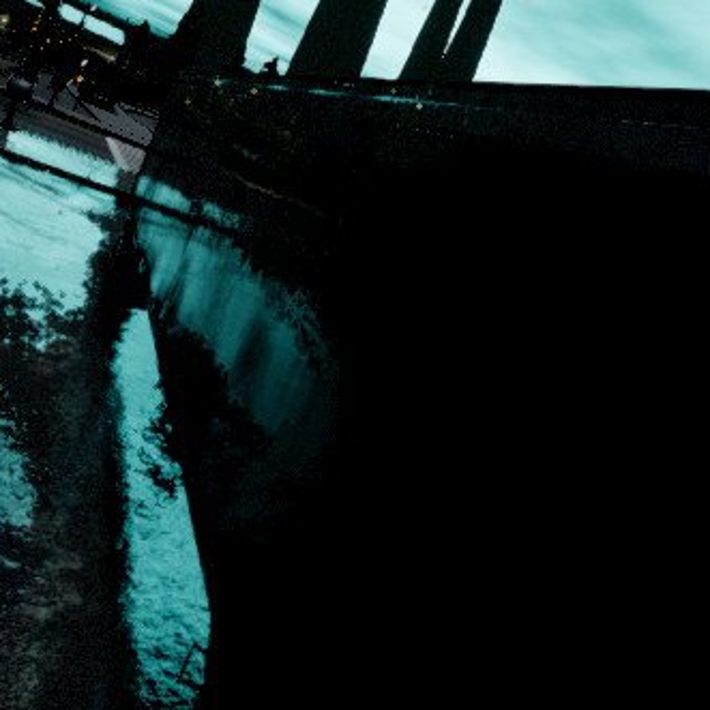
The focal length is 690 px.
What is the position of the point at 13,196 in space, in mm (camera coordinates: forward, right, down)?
(15584, -7455, -3621)

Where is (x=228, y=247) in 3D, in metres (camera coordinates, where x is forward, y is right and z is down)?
(5.67, -1.03, -0.92)

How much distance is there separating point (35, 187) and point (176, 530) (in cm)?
1351

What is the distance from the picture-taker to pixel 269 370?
13.1 ft

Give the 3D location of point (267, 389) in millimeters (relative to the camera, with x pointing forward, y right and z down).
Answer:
(3949, -482, 158)

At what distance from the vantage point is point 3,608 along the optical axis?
16.3 feet

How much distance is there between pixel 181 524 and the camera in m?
6.62

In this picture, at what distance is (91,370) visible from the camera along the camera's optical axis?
898 cm

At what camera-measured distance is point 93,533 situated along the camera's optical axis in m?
6.04

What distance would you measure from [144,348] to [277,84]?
548cm

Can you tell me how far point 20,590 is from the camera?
516cm

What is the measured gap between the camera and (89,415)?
7.87 meters

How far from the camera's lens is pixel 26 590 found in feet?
17.0

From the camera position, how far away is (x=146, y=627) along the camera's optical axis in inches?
208
